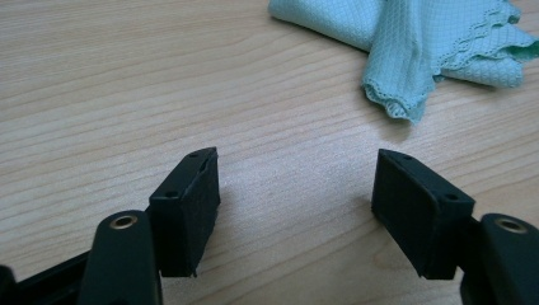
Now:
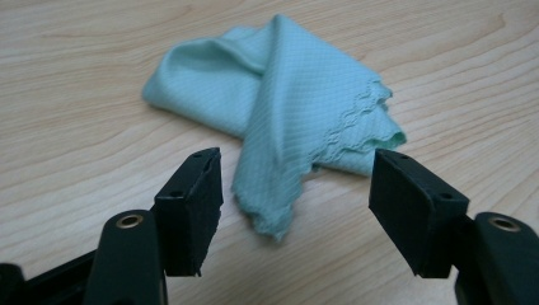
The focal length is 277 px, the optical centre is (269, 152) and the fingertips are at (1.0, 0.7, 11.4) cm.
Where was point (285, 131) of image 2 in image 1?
[421, 30]
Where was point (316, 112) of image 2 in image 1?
[445, 22]
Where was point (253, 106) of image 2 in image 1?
[380, 15]
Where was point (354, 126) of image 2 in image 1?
[484, 37]
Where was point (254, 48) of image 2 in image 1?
out of view
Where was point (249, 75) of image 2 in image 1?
out of view
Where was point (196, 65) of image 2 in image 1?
out of view
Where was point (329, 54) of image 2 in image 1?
out of view
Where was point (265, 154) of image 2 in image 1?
[402, 47]
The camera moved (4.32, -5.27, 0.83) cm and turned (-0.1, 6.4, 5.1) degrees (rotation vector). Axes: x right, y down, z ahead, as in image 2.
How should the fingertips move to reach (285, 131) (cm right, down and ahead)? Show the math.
Same point in image 1: (421, 30)
Lens distortion: small
Without the rotation = (421, 30) rotated by (0.1, -6.4, -5.1) degrees = (372, 24)
Disparity in y = 24 - 131 = -107 px
Pixels from centre = 24 - 152 = -128 px
Depth = (focal length * move down - pixels from centre * move ahead) / disparity = (277 * (-5.27) - (-128) * 0.83) / (-107) = (-1459.79 - (-106.24)) / (-107) = -1353.55 / (-107) = 12.7 cm
Right of the camera = (x - centre x) * depth / focal length = (285 - 269) * 12.7 / 277 = 0.7 cm
Down from the camera = (y - centre y) * depth / focal length = (131 - 152) * 12.7 / 277 = -1.0 cm
Offset = (right, down, depth) - fingertips = (0.7, -1.0, 12.7) - (1.0, 0.7, 11.4) = (-0.3, -1.7, 1.3) cm
Between the fingers? no
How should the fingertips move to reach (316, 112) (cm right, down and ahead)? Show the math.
Same point in image 1: (445, 22)
Lens distortion: small
Without the rotation = (445, 22) rotated by (0.1, -6.4, -5.1) degrees = (393, 16)
Disparity in y = 16 - 112 = -96 px
Pixels from centre = 16 - 152 = -136 px
Depth = (focal length * move down - pixels from centre * move ahead) / disparity = (277 * (-5.27) - (-136) * 0.83) / (-96) = (-1459.79 - (-112.88)) / (-96) = -1346.91 / (-96) = 14.0 cm
Right of the camera = (x - centre x) * depth / focal length = (316 - 269) * 14.0 / 277 = 2.4 cm
Down from the camera = (y - centre y) * depth / focal length = (112 - 152) * 14.0 / 277 = -2.0 cm
Offset = (right, down, depth) - fingertips = (2.4, -2.0, 14.0) - (1.0, 0.7, 11.4) = (1.4, -2.7, 2.6) cm
Between the fingers? no
